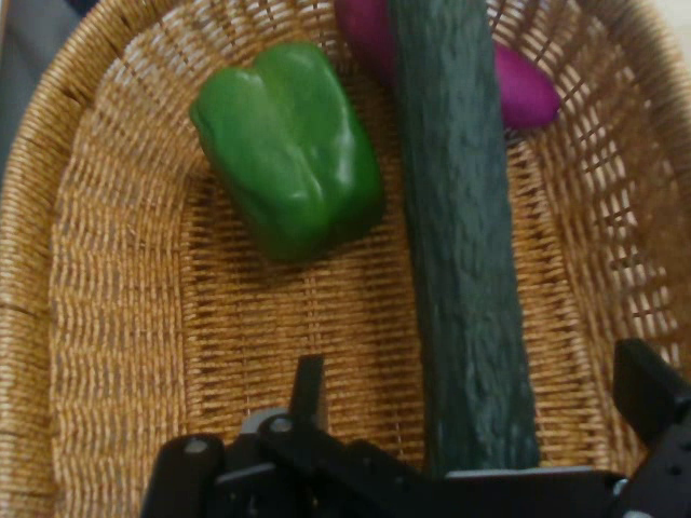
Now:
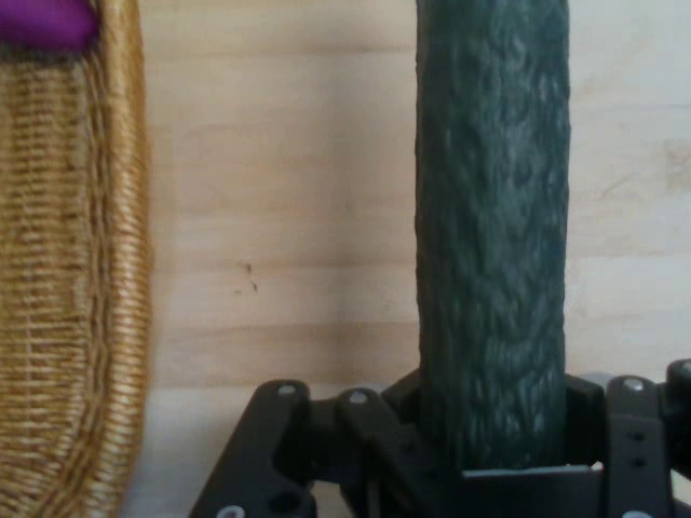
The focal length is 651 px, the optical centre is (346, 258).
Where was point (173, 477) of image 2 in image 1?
out of view
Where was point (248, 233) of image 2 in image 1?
out of view
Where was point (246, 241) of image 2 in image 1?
out of view
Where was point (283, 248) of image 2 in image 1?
out of view
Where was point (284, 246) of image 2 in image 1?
out of view
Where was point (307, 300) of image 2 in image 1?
out of view
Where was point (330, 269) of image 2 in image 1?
out of view
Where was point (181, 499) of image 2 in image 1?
out of view
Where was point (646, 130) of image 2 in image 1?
out of view
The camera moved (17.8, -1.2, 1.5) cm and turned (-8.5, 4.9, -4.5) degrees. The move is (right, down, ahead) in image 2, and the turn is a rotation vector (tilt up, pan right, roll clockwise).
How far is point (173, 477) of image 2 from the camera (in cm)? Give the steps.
Match in image 1: out of view, so can't triangulate
Estimated depth ≈ 25.7 cm
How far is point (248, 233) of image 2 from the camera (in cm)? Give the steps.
Match in image 1: out of view, so can't triangulate
Estimated depth ≈ 27.1 cm
